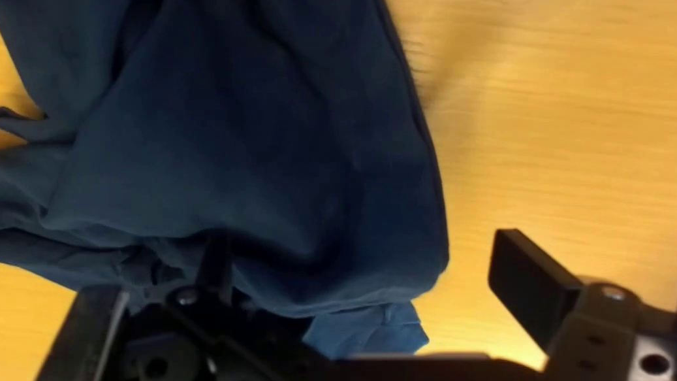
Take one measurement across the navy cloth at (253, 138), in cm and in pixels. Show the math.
Real size ≈ 16.6 cm
Edges: (27, 89), (439, 180)
Size in pixels = √((439 − 27)² + (180 − 89)²) = 422 px
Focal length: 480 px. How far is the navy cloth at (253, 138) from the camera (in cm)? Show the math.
Distance from the camera = focal length × real size / size in pixels = 480 × 16.6 / 422 = 18.9 cm
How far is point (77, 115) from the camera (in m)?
0.18
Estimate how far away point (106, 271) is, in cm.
26.1
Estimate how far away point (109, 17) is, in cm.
16.4
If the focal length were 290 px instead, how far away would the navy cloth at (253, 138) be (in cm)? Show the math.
Distance from the camera = focal length × real size / size in pixels = 290 × 16.6 / 422 = 11.4 cm
